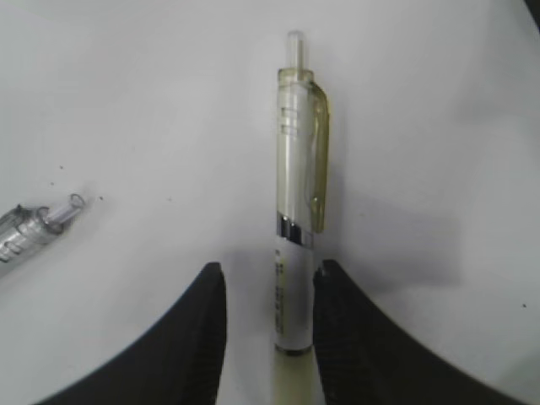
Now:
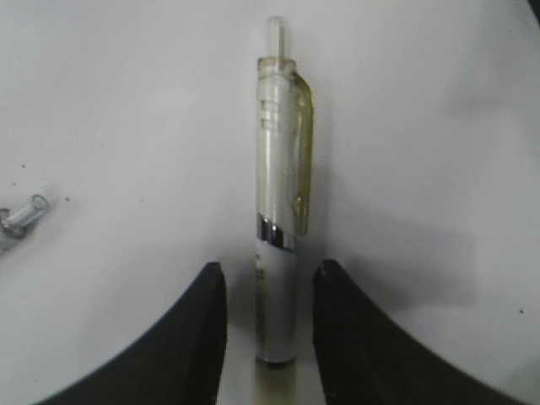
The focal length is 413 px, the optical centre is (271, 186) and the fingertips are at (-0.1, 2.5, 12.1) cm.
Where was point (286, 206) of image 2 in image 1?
[304, 205]
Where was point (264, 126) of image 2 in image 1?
[284, 132]
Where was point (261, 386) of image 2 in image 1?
[279, 373]
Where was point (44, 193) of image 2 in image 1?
[80, 192]
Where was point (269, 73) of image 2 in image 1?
[289, 83]
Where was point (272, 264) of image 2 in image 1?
[290, 259]
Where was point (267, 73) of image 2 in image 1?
[287, 83]
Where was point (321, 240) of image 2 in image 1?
[336, 239]
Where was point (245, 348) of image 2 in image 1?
[267, 337]
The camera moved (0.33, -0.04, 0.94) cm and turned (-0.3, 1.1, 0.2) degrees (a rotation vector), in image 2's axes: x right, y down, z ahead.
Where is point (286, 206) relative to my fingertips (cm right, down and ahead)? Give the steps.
In image 1: (304, 205)
Lens distortion: small
With the camera's turn undone = (304, 205) rotated by (0.3, -1.1, -0.2) degrees = (296, 203)
Parallax in x = 296 - 286 = 10 px
Pixels from centre = 296 - 271 = 25 px
Depth = (focal length × move right - pixels from centre × move ahead) / parallax = (413 × 0.33 - 25 × 0.94) / 10 = (136.29 - 23.5) / 10 = 112.79 / 10 = 11.3 cm
Right of the camera = (x - centre x) × depth / focal length = (286 - 271) × 11.3 / 413 = 0.4 cm
Down from the camera = (y - centre y) × depth / focal length = (206 - 186) × 11.3 / 413 = 0.5 cm
Offset = (right, down, depth) - fingertips = (0.4, 0.5, 11.3) - (-0.1, 2.5, 12.1) = (0.5, -2.0, -0.8) cm
Is that point where the fingertips would close? no
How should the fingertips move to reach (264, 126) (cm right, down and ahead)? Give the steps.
In image 1: (284, 132)
Lens distortion: small
With the camera's turn undone = (284, 132) rotated by (0.3, -1.1, -0.2) degrees = (276, 130)
Parallax in x = 276 - 264 = 12 px
Pixels from centre = 276 - 271 = 5 px
Depth = (focal length × move right - pixels from centre × move ahead) / parallax = (413 × 0.33 - 5 × 0.94) / 12 = (136.29 - 4.7) / 12 = 131.59 / 12 = 11.0 cm
Right of the camera = (x - centre x) × depth / focal length = (264 - 271) × 11.0 / 413 = -0.2 cm
Down from the camera = (y - centre y) × depth / focal length = (126 - 186) × 11.0 / 413 = -1.6 cm
Offset = (right, down, depth) - fingertips = (-0.2, -1.6, 11.0) - (-0.1, 2.5, 12.1) = (-0.1, -4.1, -1.1) cm
Is that point where the fingertips would close? no
